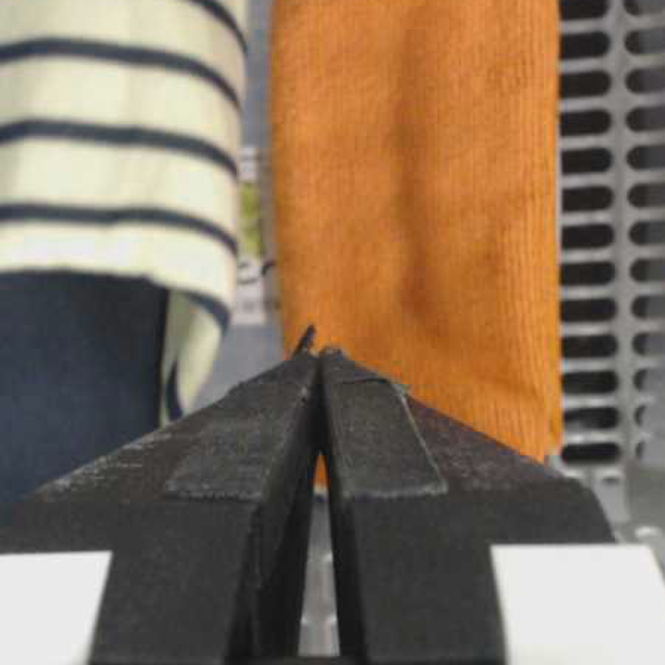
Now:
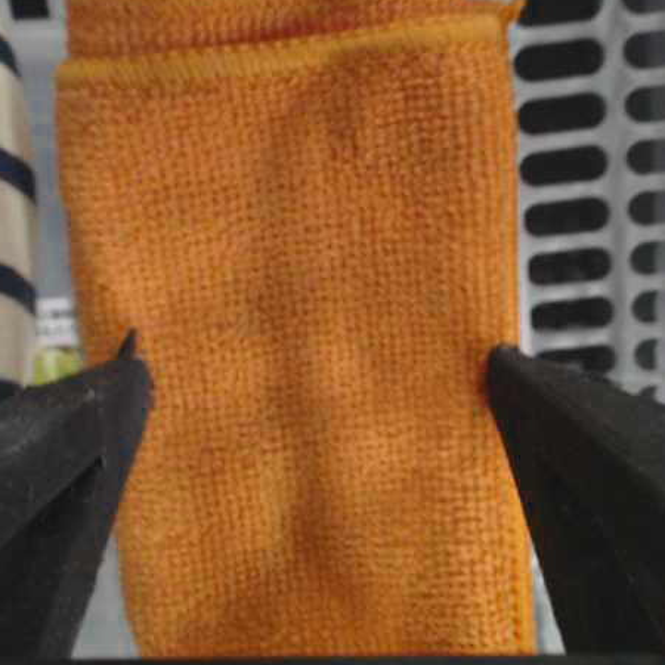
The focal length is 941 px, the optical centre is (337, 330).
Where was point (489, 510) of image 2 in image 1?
[540, 292]
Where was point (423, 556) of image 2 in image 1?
[498, 321]
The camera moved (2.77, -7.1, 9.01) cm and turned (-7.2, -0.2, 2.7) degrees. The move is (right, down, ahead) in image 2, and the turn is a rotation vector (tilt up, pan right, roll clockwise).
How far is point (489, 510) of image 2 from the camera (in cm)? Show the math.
In image 1: (540, 292)
Lens distortion: small
With the camera's turn undone = (540, 292) rotated by (7.2, 0.2, -2.7) degrees = (541, 162)
Parallax in y = 162 - 510 = -348 px
Pixels from centre = 162 - 330 = -168 px
Depth = (focal length * move down - pixels from centre * move ahead) / parallax = (941 * (-7.1) - (-168) * 9.01) / (-348) = (-6681.1 - (-1513.68)) / (-348) = -5167.42 / (-348) = 14.8 cm
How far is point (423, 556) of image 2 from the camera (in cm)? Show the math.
In image 1: (498, 321)
Lens distortion: small
With the camera's turn undone = (498, 321) rotated by (7.2, 0.2, -2.7) degrees = (500, 194)
Parallax in y = 194 - 556 = -362 px
Pixels from centre = 194 - 330 = -136 px
Depth = (focal length * move down - pixels from centre * move ahead) / parallax = (941 * (-7.1) - (-136) * 9.01) / (-362) = (-6681.1 - (-1225.36)) / (-362) = -5455.74 / (-362) = 15.1 cm
